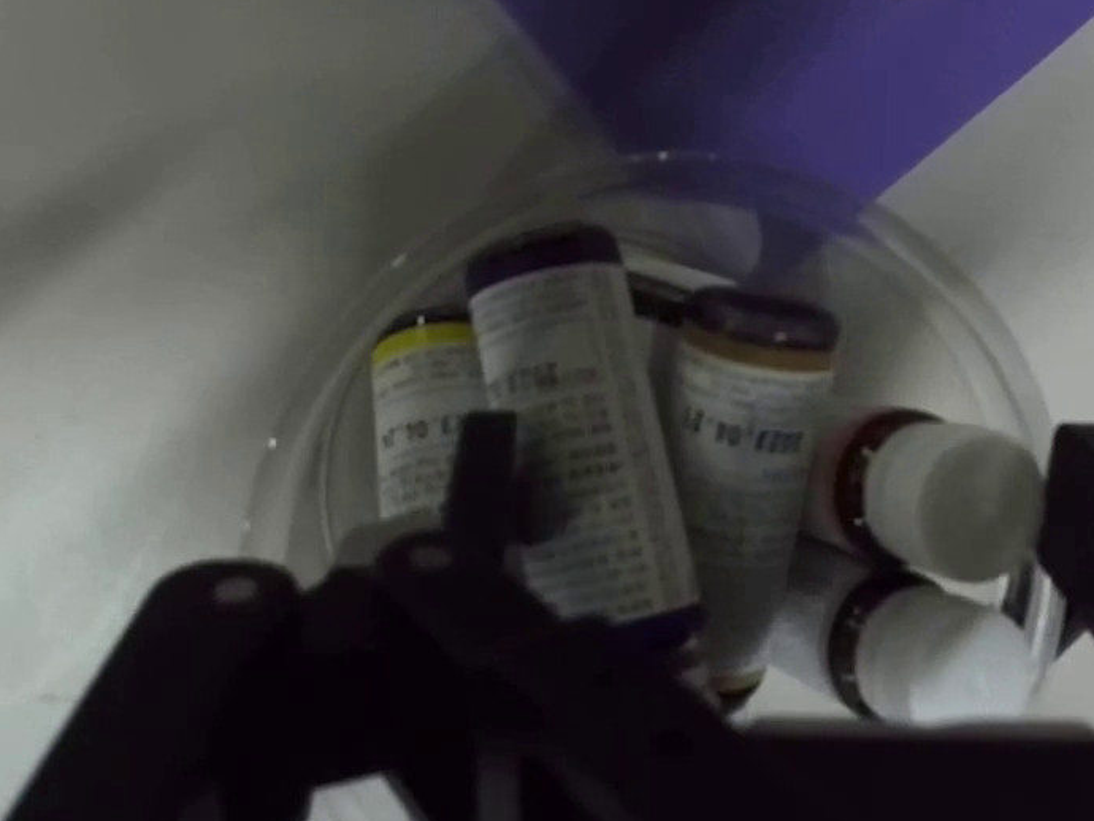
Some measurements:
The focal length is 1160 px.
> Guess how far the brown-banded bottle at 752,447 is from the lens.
about 16.8 cm
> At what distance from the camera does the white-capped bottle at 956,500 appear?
about 16.3 cm
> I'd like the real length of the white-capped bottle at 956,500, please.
about 3.3 cm
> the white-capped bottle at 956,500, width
about 2.1 cm
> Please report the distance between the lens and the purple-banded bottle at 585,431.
about 16.2 cm
